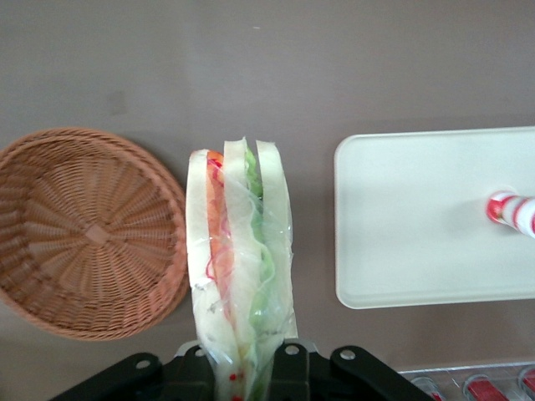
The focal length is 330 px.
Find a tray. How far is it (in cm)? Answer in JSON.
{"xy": [402, 225], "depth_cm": 48.4}
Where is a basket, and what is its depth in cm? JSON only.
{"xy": [83, 233], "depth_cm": 46.4}
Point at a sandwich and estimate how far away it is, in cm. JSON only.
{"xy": [239, 276], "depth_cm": 13.5}
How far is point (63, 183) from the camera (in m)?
0.45
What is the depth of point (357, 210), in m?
0.48
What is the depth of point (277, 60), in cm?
43.9
